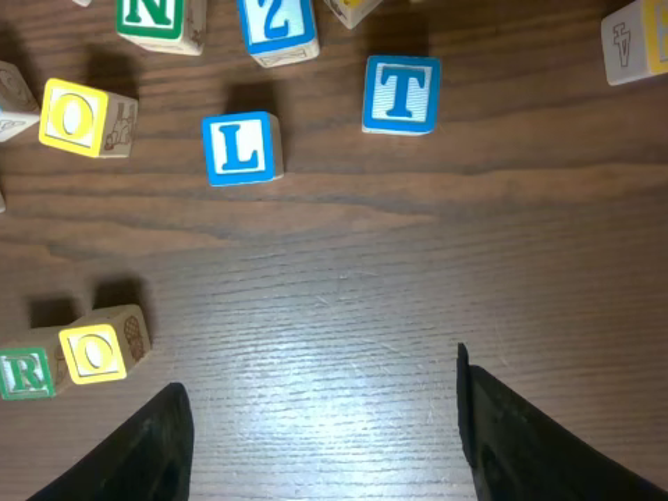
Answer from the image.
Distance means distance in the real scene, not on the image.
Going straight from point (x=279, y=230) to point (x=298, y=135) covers 4.9 cm.
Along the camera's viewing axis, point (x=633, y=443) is 25.1 cm out.
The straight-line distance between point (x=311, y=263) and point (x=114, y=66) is 14.1 cm.
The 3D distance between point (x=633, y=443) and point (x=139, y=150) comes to 30.7 cm.
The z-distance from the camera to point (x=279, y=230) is 23.4 cm.
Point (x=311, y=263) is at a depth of 23.8 cm.
